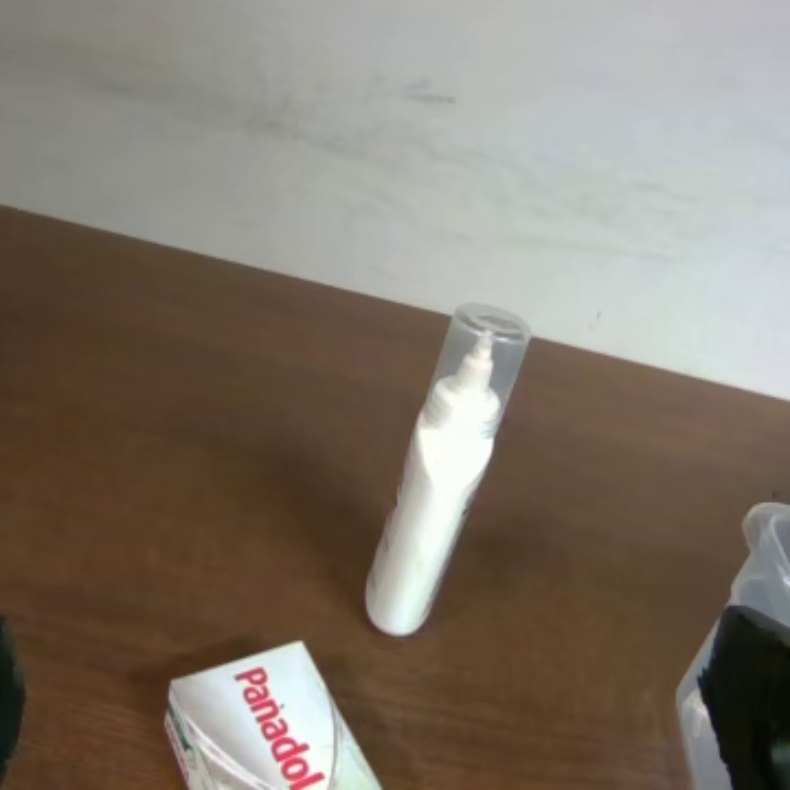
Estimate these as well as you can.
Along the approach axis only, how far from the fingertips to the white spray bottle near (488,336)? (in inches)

6.6 in

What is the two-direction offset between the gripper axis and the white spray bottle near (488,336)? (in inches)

Right: 1.7 in and down: 0.8 in

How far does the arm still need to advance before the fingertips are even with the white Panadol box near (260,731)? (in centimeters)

8.6 cm

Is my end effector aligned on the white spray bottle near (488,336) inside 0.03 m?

No

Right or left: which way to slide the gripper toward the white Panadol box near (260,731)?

Left

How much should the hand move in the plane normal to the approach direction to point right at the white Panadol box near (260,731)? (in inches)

Left: 1.4 in and down: 4.9 in

